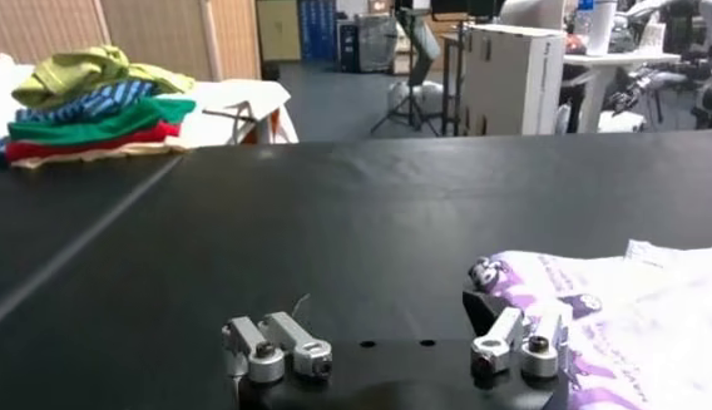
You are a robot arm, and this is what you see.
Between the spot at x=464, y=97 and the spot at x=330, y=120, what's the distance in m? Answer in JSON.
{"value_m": 2.02}
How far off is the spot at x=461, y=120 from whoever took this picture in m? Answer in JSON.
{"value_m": 2.04}
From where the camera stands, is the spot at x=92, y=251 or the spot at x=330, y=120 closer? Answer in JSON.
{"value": "spot at x=92, y=251"}
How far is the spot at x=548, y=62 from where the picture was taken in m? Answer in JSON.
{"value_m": 1.22}
